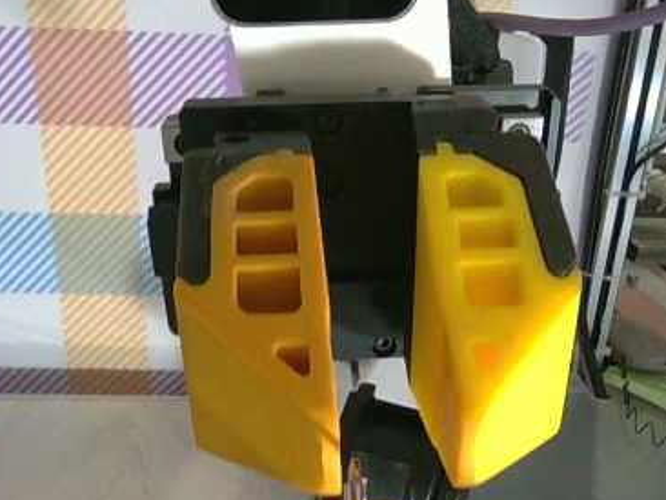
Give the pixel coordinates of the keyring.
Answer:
[355,480]

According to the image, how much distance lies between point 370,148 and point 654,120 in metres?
0.598

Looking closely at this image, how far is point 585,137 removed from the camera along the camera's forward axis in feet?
2.295

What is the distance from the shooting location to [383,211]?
16.9cm

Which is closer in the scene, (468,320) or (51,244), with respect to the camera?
(468,320)

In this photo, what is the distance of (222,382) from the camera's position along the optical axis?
0.369 ft

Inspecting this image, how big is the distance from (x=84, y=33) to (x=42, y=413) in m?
0.354

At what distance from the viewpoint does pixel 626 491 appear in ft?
1.936

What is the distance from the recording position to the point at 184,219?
0.129 m

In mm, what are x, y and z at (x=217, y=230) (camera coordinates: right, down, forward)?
(-20, -3, 126)

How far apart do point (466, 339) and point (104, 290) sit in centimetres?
68.9

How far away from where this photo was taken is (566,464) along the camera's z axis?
0.622 metres

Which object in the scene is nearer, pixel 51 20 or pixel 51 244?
pixel 51 20

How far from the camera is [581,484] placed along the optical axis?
1.964 feet

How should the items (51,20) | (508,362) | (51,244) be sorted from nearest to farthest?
1. (508,362)
2. (51,20)
3. (51,244)

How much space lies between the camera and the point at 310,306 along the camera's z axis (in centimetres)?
11.4

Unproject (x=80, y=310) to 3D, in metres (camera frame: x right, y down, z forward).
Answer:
(-0.265, 0.064, 0.755)

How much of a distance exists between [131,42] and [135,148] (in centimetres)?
9.8
